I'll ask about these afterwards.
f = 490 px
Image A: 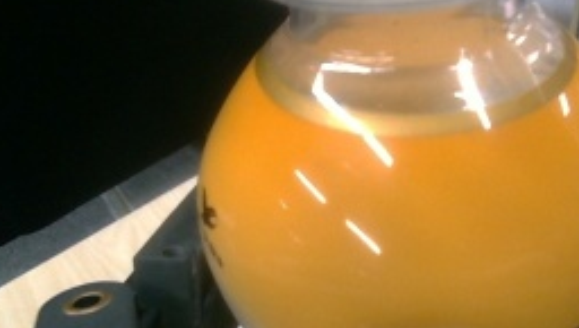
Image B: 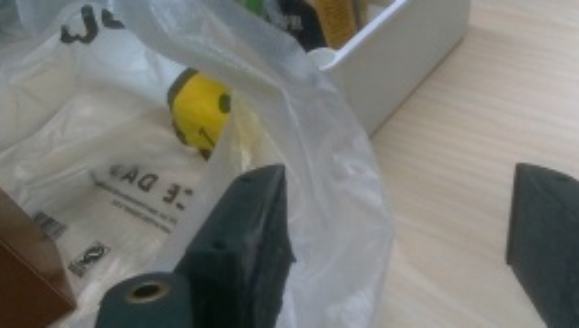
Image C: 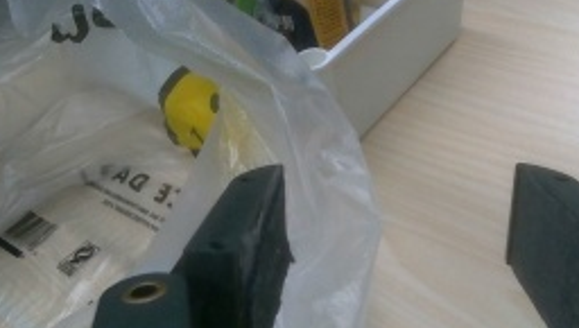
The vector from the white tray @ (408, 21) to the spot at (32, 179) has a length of 244 millimeters.
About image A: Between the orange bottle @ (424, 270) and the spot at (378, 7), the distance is 30 millimeters.
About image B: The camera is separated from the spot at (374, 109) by 295 millimeters.
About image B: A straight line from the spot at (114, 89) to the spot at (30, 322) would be 141 millimeters long.
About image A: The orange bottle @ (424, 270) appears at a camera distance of 56 millimeters.
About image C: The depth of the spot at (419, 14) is 298 millimeters.
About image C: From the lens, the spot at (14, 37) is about 277 millimeters away.
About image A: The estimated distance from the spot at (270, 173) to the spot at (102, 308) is 30 millimeters.
